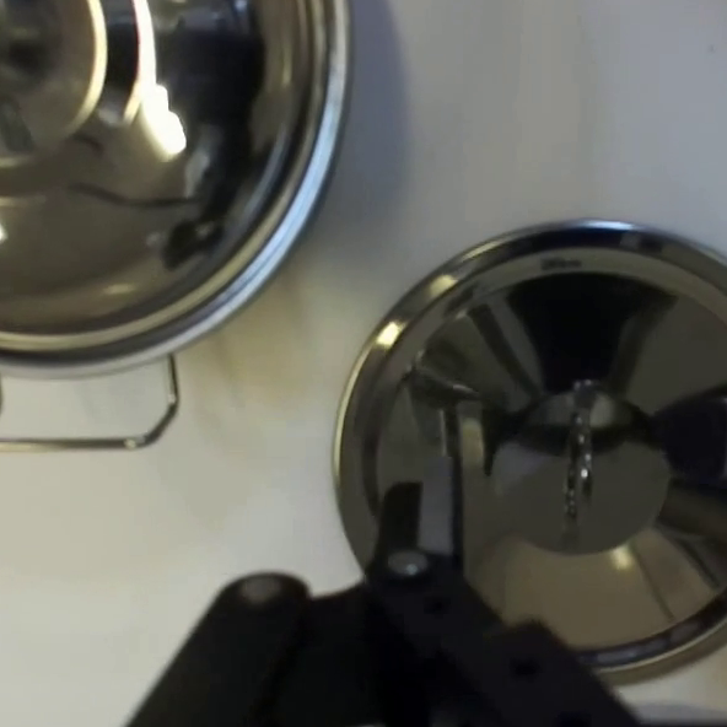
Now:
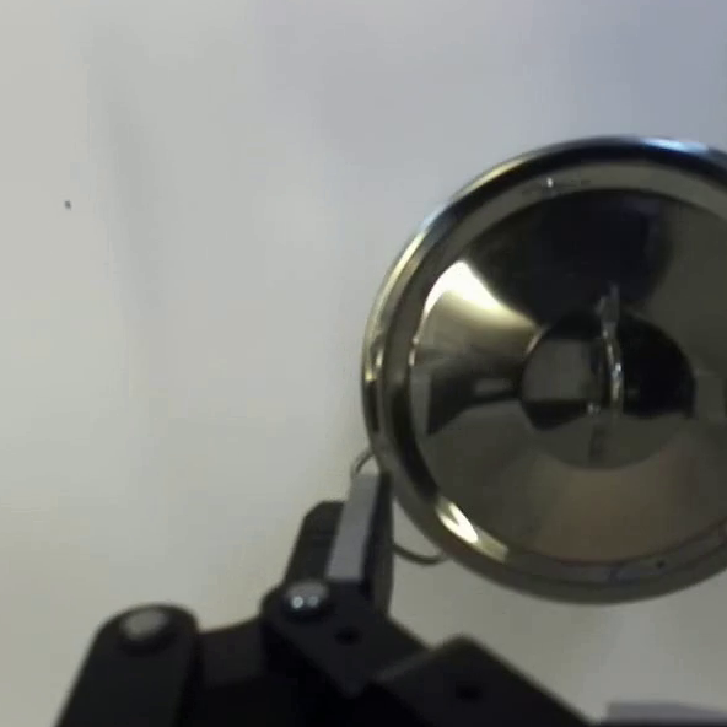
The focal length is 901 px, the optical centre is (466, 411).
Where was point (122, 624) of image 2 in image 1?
on the gripper
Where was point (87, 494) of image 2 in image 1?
out of view
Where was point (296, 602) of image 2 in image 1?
on the gripper
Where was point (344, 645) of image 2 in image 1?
on the gripper
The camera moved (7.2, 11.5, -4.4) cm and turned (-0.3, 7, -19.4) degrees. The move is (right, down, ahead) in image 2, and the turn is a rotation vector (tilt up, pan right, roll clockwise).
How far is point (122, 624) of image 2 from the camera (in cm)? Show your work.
Same point in image 1: it moves with the camera, so can't triangulate
Depth ≈ 10.8 cm
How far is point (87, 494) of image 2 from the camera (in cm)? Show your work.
Same point in image 1: out of view, so can't triangulate
Depth ≈ 26.3 cm
